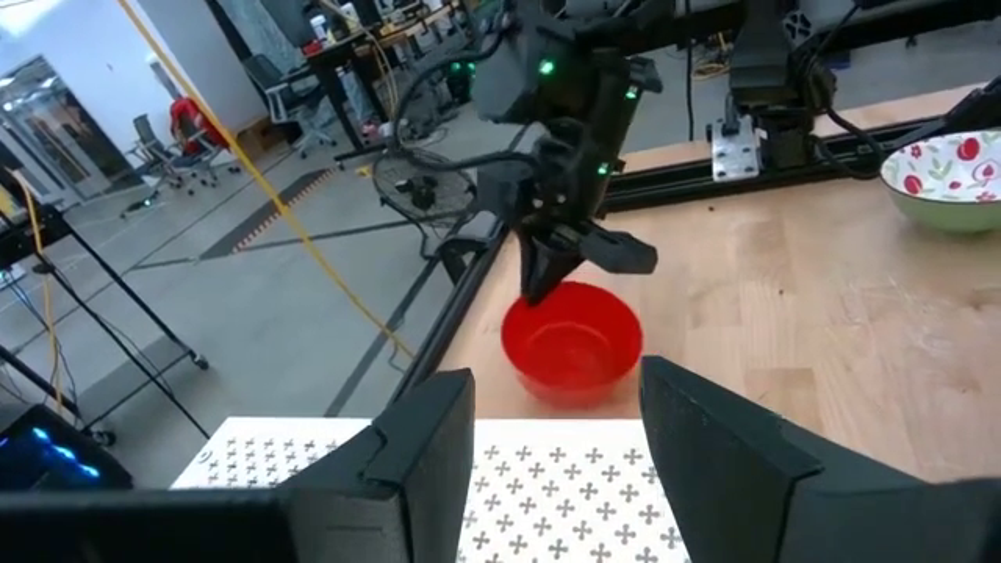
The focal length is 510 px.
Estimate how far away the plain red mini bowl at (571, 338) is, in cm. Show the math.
Actual size: about 11.2 cm
Opposite edges: (518, 371), (634, 313)
Size in pixels = sqrt((634 - 518)^2 + (371 - 313)^2) = 130 px
Distance = focal length * actual size / size in pixels = 510 * 11.2 / 130 = 43.9 cm
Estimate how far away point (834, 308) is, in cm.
42.4
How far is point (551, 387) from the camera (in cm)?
42.1
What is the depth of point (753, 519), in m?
0.066
